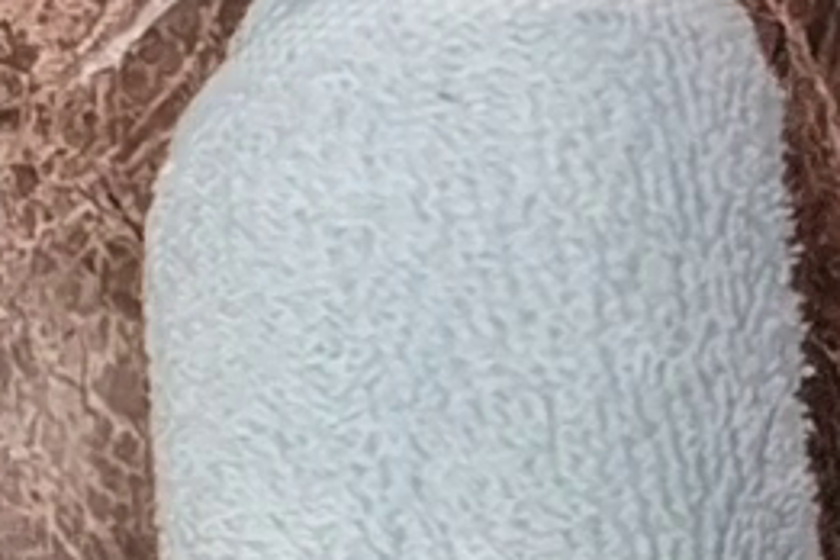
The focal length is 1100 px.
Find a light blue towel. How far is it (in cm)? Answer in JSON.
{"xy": [494, 542], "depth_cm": 6.8}
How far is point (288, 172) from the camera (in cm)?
7.7
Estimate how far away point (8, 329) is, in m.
0.13
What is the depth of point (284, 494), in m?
0.07
